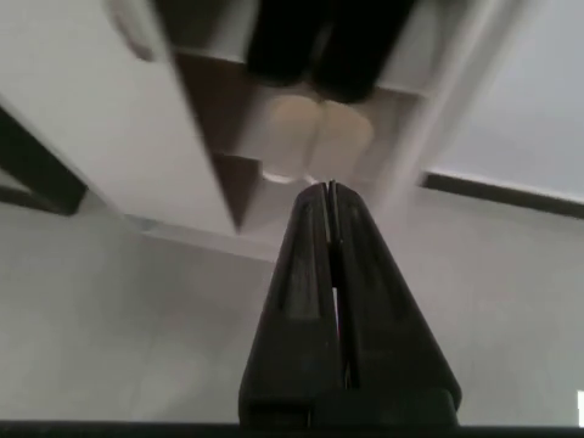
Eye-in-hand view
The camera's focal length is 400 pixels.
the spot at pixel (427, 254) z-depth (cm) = 108
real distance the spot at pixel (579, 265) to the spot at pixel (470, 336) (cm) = 37
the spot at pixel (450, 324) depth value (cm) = 102
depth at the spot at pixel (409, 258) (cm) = 108
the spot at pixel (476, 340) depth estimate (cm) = 101
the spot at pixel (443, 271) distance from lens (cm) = 107
